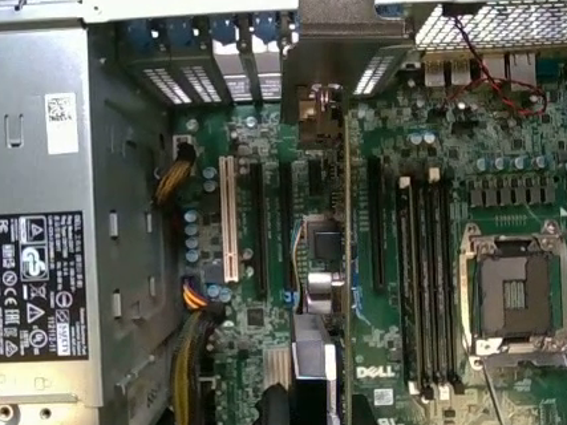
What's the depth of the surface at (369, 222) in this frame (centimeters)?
36.7
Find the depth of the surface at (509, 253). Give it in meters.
0.366
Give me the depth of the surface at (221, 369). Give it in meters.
0.367
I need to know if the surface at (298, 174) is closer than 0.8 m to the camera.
Yes
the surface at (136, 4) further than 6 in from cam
Yes
